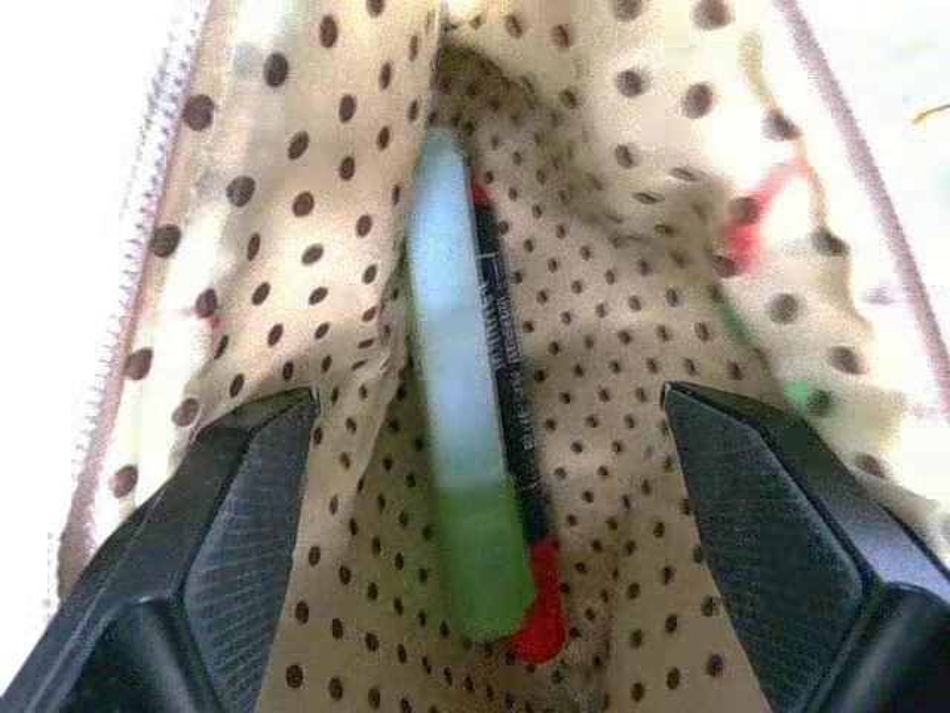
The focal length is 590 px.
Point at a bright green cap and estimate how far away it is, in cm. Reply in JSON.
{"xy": [462, 447], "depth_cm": 13.9}
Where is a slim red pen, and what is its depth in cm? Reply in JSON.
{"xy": [512, 459], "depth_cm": 15.2}
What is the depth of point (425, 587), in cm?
14.5
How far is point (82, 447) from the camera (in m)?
0.069
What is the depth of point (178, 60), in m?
0.066
